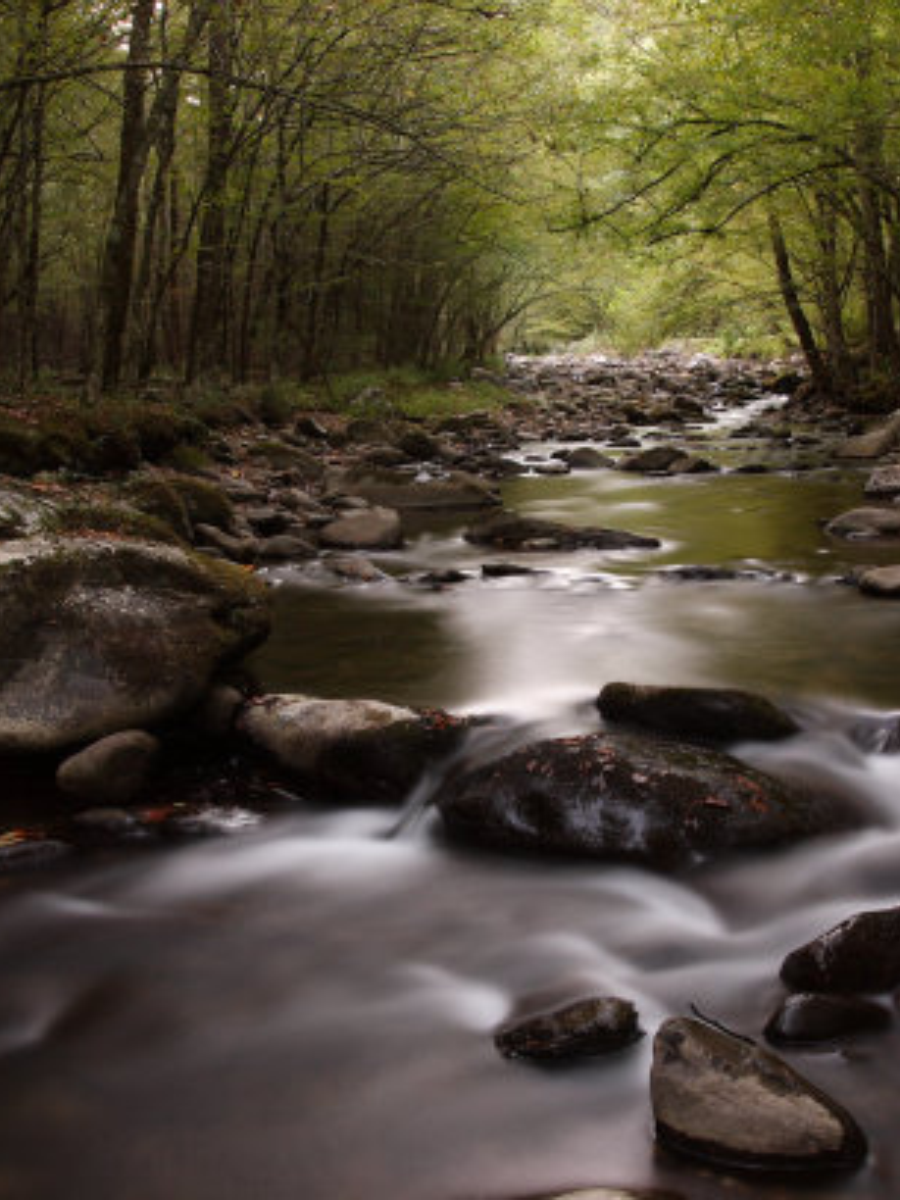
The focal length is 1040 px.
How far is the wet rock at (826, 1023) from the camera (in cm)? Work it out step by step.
Edge pixels: (766, 1021), (888, 1021)
Actual size ≈ 33.6 cm
Size in pixels = 888 - 766 = 122 px
Distance = focal length * actual size / size in pixels = 1040 * 33.6 / 122 = 286.4 cm
